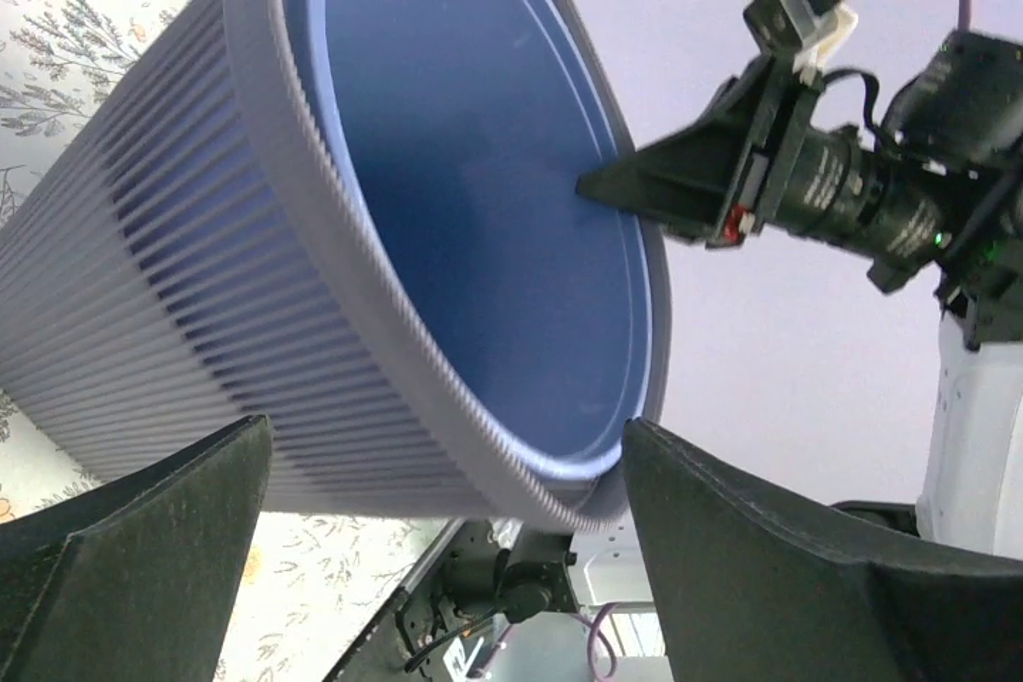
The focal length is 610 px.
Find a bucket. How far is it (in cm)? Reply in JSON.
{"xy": [266, 259], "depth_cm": 17.9}
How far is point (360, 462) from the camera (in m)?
0.212
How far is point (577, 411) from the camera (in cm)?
30.4
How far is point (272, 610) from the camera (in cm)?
44.6
